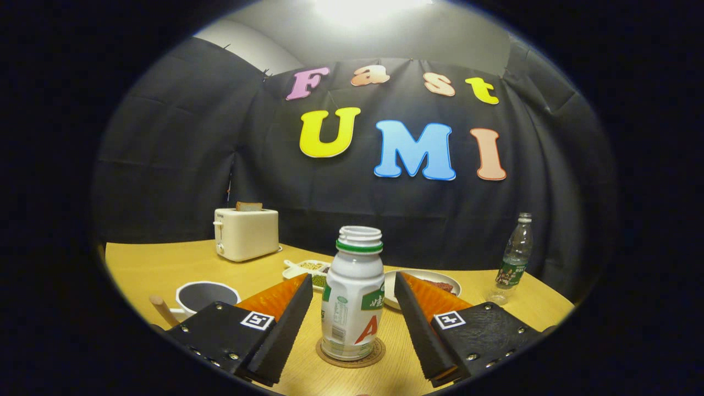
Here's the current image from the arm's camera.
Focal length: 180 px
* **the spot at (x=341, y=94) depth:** 858 mm
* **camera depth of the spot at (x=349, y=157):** 830 mm
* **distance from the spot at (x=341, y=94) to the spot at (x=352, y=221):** 827 mm
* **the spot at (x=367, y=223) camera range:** 802 mm
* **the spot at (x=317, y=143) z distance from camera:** 887 mm
